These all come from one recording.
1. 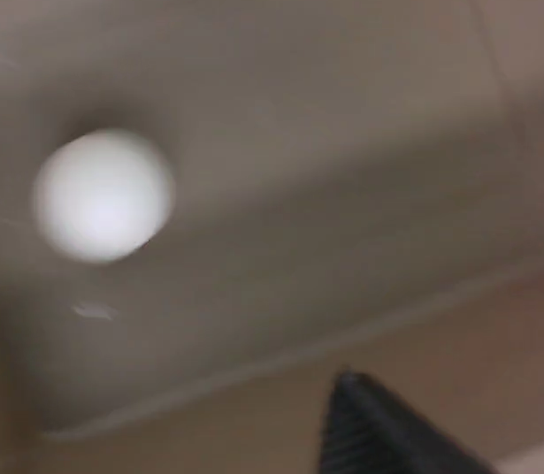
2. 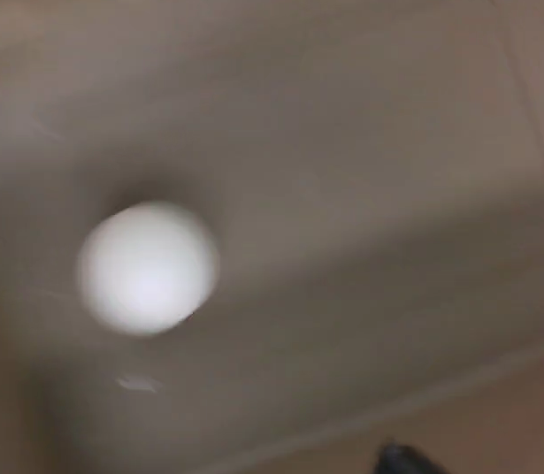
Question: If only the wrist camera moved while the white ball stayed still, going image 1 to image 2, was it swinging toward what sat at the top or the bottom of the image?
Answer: the top

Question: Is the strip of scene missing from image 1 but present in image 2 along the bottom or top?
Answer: top

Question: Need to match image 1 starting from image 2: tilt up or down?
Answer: down

